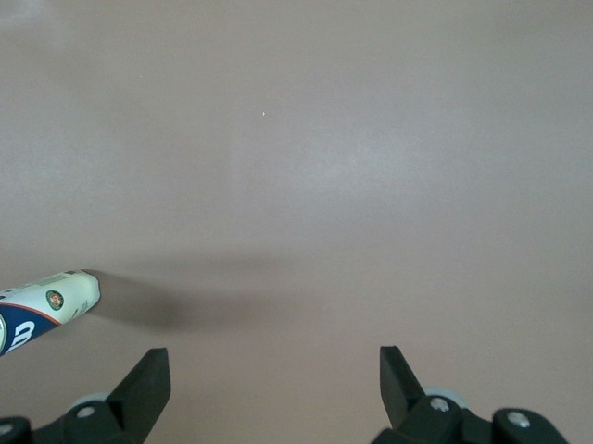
Query: Compute the depth of the can at [46, 301] in camera coordinates.
A) 71 cm
B) 44 cm
C) 112 cm
Result: B
Query: Which is the more faraway one, the spot at [94, 88] or the spot at [146, 398]?
A) the spot at [94, 88]
B) the spot at [146, 398]
Result: A
Query: How far does the camera sit from the spot at [368, 289]?
A) 94 cm
B) 59 cm
C) 37 cm
Result: B
Query: Tell me how far into the scene the spot at [439, 87] sits, measured from the camera.
A) 57 cm
B) 14 cm
C) 29 cm
Result: A
